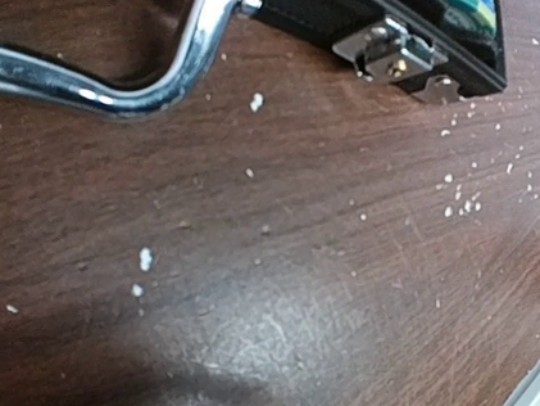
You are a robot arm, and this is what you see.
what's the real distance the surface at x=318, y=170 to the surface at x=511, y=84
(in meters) around 0.148 meters
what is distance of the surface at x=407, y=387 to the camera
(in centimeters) around 13.7 centimeters
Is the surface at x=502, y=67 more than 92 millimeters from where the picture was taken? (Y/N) Y
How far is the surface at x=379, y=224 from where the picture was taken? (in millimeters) around 135 millimeters
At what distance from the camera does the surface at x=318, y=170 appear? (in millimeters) around 124 millimeters
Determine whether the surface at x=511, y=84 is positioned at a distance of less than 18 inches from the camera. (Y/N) Y
